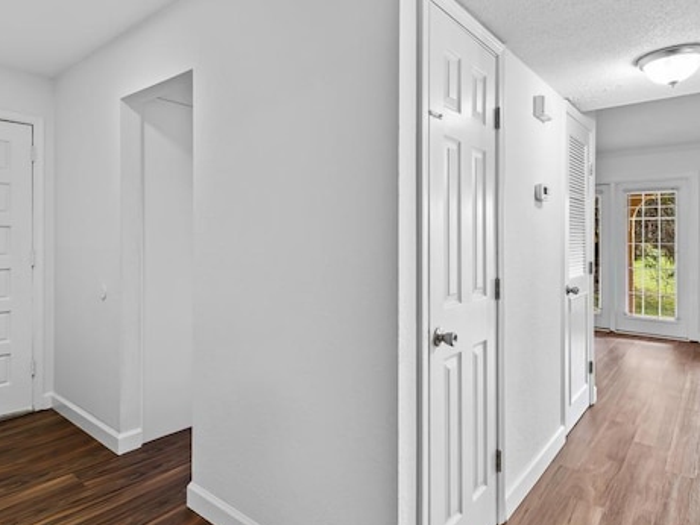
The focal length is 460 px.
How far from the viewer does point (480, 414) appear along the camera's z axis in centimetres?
204

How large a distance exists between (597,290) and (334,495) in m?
6.11

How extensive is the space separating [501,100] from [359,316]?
1.28m

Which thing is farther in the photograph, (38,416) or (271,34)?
(38,416)

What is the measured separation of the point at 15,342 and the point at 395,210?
3334 mm

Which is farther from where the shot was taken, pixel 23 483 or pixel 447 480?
pixel 23 483

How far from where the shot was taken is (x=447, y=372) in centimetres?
177

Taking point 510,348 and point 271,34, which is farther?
point 510,348

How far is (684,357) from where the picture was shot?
526 cm

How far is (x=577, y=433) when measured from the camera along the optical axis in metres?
3.25

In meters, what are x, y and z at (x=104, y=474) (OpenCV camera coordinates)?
(-1.38, 1.18, 2.55)

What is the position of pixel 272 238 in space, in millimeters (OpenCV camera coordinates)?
(-322, -100, 1866)

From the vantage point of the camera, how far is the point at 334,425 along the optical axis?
5.53ft

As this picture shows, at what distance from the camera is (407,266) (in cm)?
153

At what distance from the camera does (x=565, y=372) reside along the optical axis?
3102 mm

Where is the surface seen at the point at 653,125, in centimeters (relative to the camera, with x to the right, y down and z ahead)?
(323, -148, 499)

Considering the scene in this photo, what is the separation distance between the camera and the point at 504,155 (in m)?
2.19

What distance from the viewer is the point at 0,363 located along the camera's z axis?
3.28 m

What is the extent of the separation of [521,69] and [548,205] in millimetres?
836

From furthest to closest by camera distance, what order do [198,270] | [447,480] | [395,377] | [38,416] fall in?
1. [38,416]
2. [198,270]
3. [447,480]
4. [395,377]

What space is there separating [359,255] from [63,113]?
9.86 feet

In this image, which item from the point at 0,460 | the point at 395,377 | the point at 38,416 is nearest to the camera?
the point at 395,377

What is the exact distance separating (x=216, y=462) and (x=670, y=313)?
20.5ft
